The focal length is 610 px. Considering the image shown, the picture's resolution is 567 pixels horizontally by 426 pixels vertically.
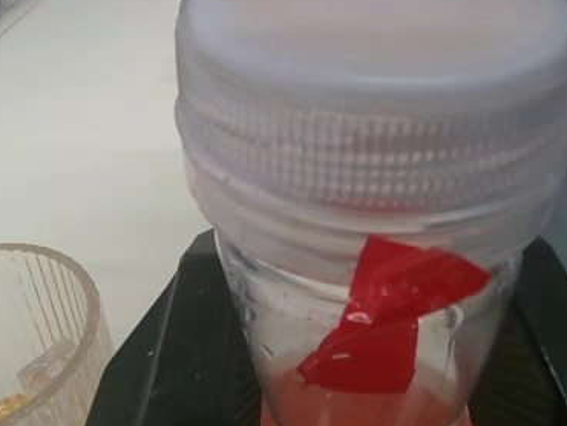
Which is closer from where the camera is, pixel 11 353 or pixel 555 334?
pixel 555 334

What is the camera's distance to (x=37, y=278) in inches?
7.51

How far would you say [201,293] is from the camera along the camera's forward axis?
0.065 meters

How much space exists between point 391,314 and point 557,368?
0.055ft

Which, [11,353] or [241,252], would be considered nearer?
[241,252]

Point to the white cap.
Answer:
(386, 60)

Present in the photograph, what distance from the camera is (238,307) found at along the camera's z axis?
0.066 meters

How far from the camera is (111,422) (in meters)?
0.060

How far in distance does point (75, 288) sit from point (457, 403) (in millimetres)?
141

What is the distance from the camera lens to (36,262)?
189 mm

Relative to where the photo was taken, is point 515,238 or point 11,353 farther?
point 11,353

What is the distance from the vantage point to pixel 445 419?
6.8 centimetres

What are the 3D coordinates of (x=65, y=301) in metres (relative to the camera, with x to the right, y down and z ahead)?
(-0.068, 0.027, 0.191)

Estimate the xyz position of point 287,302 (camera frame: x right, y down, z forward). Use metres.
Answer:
(0.000, 0.009, 0.060)

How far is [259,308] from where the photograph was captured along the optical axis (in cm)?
6.3

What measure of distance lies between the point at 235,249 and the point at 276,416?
2.3cm

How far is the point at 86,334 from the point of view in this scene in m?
0.162

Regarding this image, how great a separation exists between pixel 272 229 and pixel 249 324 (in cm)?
1.4
